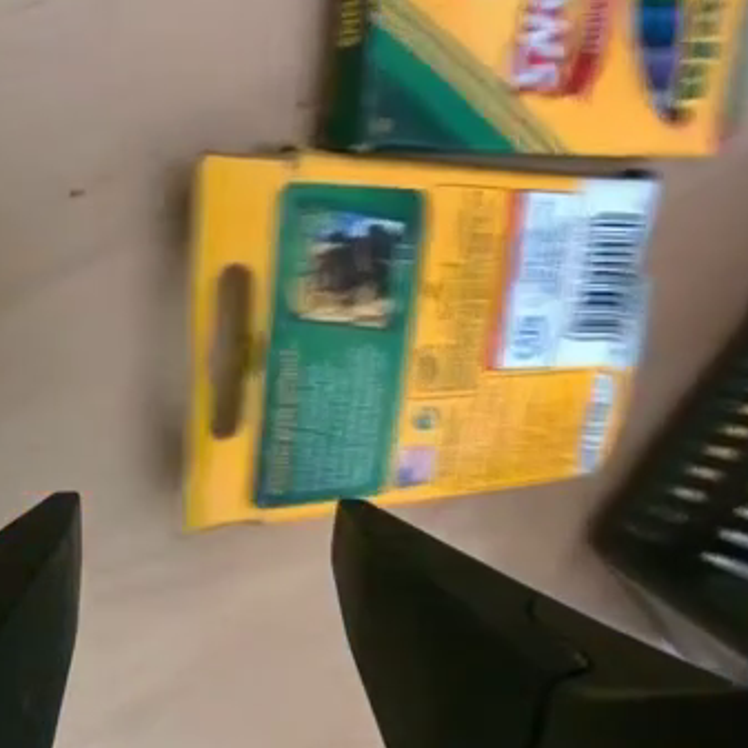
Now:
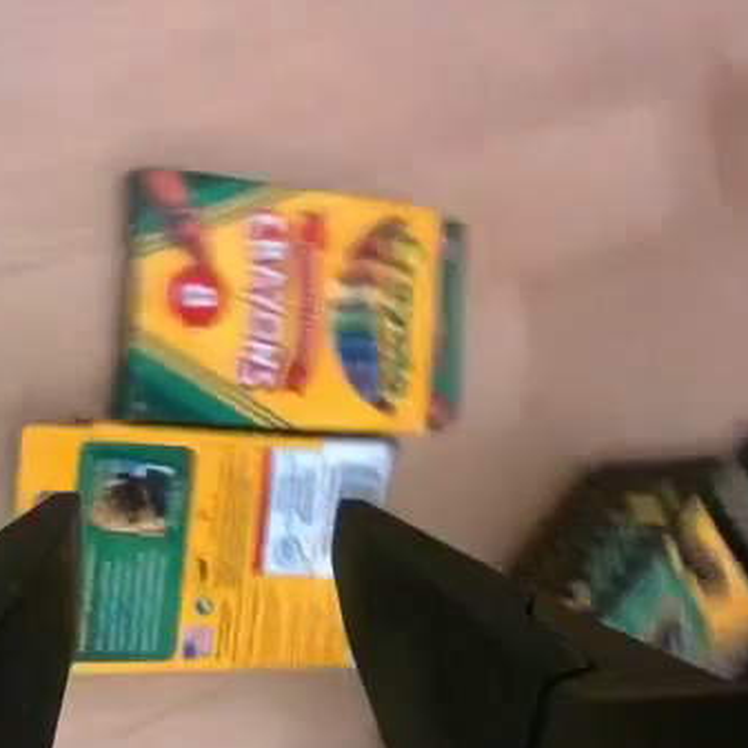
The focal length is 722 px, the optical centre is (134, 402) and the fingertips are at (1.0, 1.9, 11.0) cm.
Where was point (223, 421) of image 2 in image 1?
[481, 144]
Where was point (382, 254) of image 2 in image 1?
out of view
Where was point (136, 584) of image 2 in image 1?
[346, 395]
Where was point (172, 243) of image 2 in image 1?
out of view
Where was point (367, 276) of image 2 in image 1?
out of view
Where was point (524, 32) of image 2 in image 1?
out of view
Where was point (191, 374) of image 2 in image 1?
[451, 69]
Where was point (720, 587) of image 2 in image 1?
out of view
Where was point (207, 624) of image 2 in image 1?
[428, 442]
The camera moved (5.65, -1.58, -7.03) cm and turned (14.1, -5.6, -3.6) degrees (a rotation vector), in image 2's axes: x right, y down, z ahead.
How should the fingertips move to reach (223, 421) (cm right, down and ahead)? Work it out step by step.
Same point in image 1: (481, 144)
Lens distortion: small
Without the rotation = (481, 144) rotated by (-14.1, 5.6, 3.6) degrees = (562, 347)
Parallax in x = 562 - 223 = 339 px
Pixels from centre = 562 - 134 = 428 px
Depth = (focal length · move right - pixels from centre · move ahead) / parallax = (722 · 5.65 - 428 · (-7.03)) / 339 = (4079.3 - (-3008.84)) / 339 = 7088.14 / 339 = 20.9 cm
Right of the camera = (x - centre x) · depth / focal length = (223 - 134) · 20.9 / 722 = 2.6 cm
Down from the camera = (y - centre y) · depth / focal length = (421 - 402) · 20.9 / 722 = 0.5 cm
Offset = (right, down, depth) - fingertips = (2.6, 0.5, 20.9) - (1.0, 1.9, 11.0) = (1.6, -1.4, 9.9) cm
Between the fingers? no
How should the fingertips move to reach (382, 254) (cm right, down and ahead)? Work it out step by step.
Same point in image 1: out of view, so can't triangulate
Depth by eye ≈ 22.4 cm
Right of the camera = (x - centre x) · depth / focal length = (382 - 134) · 22.4 / 722 = 7.7 cm
Down from the camera = (y - centre y) · depth / focal length = (254 - 402) · 22.4 / 722 = -4.6 cm
Offset = (right, down, depth) - fingertips = (7.7, -4.6, 22.4) - (1.0, 1.9, 11.0) = (6.7, -6.5, 11.4) cm
Between the fingers? no
